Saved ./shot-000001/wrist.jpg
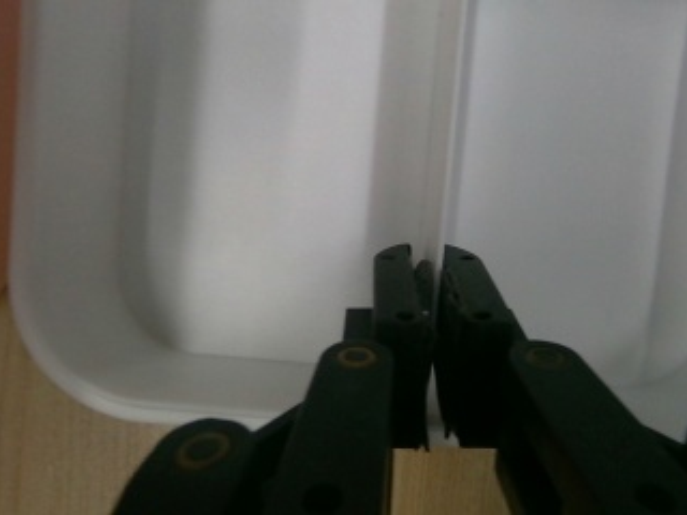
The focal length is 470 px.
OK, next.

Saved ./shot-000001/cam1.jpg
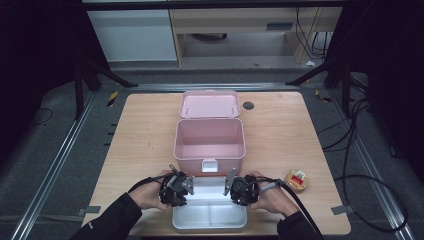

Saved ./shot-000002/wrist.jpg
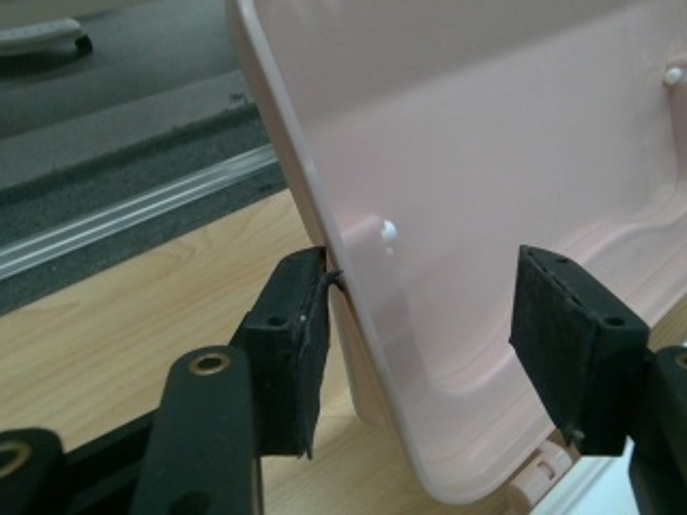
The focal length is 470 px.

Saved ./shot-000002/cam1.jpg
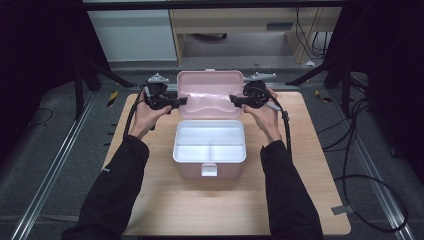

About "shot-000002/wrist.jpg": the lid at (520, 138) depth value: 17 centimeters
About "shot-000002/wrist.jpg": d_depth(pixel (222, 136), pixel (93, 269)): 28 centimeters
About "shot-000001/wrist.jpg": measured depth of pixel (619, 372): 11 centimeters
